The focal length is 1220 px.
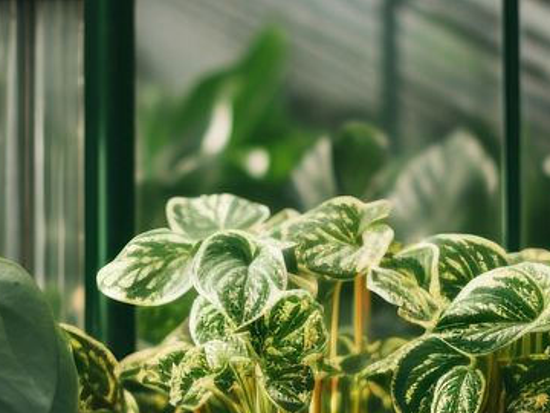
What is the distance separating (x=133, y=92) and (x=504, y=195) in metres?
0.91

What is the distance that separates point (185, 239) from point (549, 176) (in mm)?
954

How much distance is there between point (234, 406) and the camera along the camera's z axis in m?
2.40

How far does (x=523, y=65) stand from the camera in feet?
9.41

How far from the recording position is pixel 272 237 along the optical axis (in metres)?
2.38

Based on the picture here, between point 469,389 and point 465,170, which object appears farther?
point 465,170

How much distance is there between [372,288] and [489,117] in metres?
0.75

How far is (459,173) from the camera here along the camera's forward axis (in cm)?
287

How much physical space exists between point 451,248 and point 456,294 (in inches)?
3.6

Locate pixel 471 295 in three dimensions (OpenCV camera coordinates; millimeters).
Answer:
(345, 157, 2120)

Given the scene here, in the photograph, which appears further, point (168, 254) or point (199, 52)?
point (199, 52)

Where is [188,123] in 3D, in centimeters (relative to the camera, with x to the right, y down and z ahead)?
(-20, -20, 289)

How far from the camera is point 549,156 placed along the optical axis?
285 centimetres

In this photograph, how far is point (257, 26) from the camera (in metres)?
2.90

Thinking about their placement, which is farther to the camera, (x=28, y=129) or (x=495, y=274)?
(x=28, y=129)

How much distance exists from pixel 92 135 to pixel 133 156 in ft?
0.36

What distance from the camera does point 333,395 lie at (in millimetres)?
2476

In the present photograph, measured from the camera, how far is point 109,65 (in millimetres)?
2861

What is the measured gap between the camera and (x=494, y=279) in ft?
7.02

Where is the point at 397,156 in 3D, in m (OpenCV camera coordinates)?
(0.29, -0.12, 2.87)

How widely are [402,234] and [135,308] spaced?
649 mm
